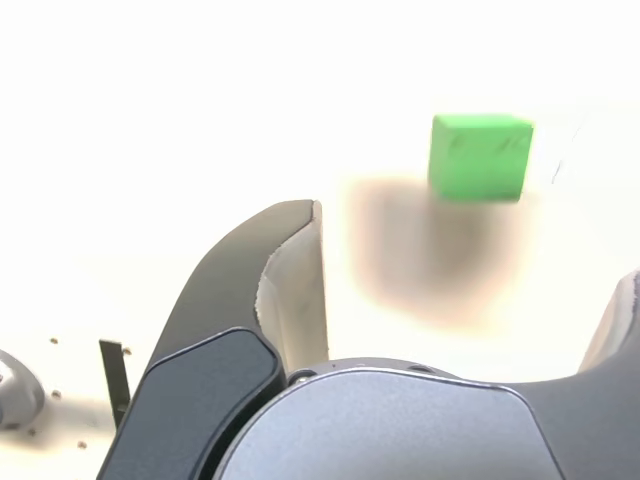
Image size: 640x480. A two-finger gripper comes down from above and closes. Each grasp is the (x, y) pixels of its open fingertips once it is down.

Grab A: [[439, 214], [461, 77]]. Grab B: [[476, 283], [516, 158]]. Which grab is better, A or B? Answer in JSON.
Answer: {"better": "A", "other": "finger_hits_object"}

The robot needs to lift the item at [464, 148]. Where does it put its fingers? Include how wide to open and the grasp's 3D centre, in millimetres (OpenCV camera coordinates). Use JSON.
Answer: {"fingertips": [[460, 216], [463, 76]], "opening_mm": 78, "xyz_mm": [80, -49, 216]}

